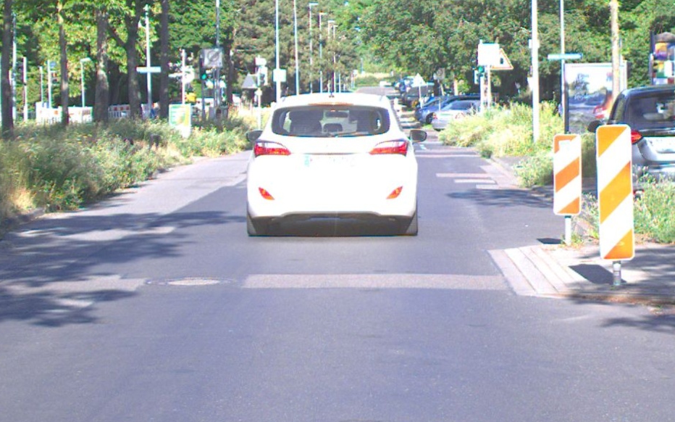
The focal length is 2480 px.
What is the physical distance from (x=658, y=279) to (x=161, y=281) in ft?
13.0

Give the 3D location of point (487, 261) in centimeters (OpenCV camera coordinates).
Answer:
(131, 43, 2165)

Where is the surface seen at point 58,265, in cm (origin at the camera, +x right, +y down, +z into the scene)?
(-248, 48, 2217)

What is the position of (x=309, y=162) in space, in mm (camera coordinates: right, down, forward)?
(-282, -481, 24896)

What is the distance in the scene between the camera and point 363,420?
11.4 meters

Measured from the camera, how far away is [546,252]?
2293cm

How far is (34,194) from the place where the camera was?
32.5 meters

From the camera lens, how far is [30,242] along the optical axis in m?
25.6

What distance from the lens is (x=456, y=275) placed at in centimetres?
2003

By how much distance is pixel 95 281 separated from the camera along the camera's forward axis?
65.6 feet

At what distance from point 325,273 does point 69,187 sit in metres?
14.8

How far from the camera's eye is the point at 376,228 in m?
26.6

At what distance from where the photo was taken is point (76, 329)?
51.9ft

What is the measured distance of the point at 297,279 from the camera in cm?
1961
